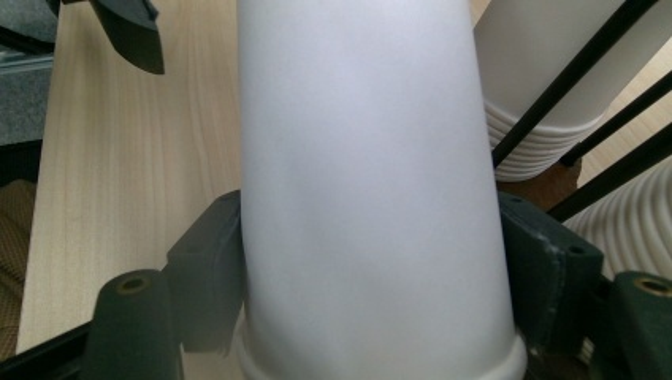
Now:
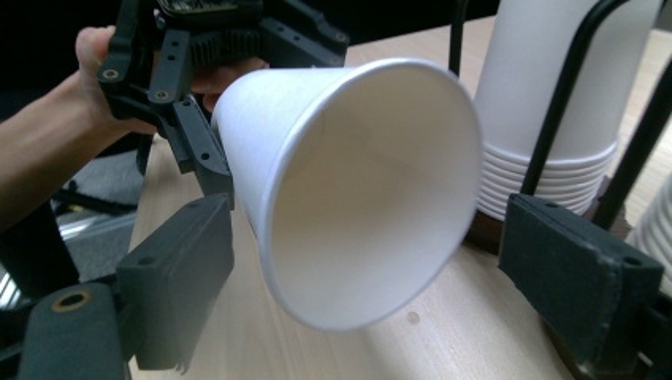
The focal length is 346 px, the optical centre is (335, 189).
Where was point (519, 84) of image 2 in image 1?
[536, 36]
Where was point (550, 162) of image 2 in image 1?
[537, 127]
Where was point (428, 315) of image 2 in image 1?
hidden
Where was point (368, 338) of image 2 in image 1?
hidden
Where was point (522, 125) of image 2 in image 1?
[522, 83]
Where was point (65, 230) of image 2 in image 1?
out of view
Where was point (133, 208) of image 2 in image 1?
[56, 48]
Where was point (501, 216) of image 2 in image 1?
hidden
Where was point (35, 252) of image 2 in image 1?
out of view
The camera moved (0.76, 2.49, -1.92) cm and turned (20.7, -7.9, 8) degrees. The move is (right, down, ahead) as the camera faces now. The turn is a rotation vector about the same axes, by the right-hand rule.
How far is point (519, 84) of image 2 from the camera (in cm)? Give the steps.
Same point in image 1: (536, 36)
Lens distortion: small
Without the rotation = (536, 36) rotated by (-20.7, 7.9, -8) degrees = (565, 135)
Shift in y = 135 - 84 = 51 px
Pixels from centre = 135 - 189 = -54 px
Depth = (focal length * move down - pixels from centre * move ahead) / shift = (346 * 2.49 - (-54) * (-1.92)) / 51 = (861.54 - 103.68) / 51 = 757.86 / 51 = 14.9 cm
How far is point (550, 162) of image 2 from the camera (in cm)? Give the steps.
Same point in image 1: (537, 127)
Lens distortion: small
Without the rotation = (537, 127) rotated by (-20.7, 7.9, -8) degrees = (601, 220)
Shift in y = 220 - 162 = 58 px
Pixels from centre = 220 - 189 = 31 px
Depth = (focal length * move down - pixels from centre * move ahead) / shift = (346 * 2.49 - 31 * (-1.92)) / 58 = (861.54 - (-59.52)) / 58 = 921.06 / 58 = 15.9 cm
